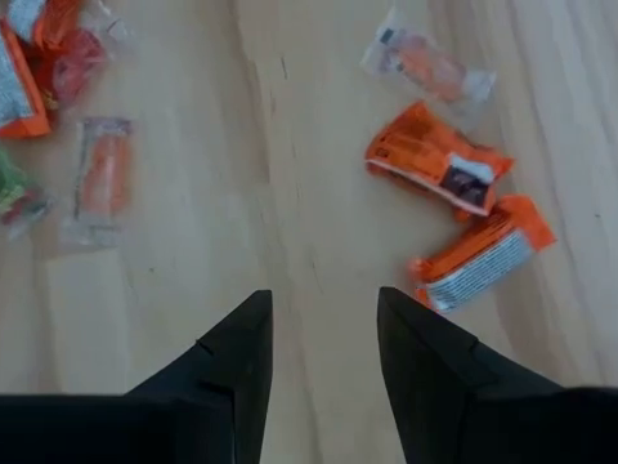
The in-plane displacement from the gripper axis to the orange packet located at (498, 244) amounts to 10.7 centimetres to the right and 2.7 centimetres down.
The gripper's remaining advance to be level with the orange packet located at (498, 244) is 10.9 centimetres.
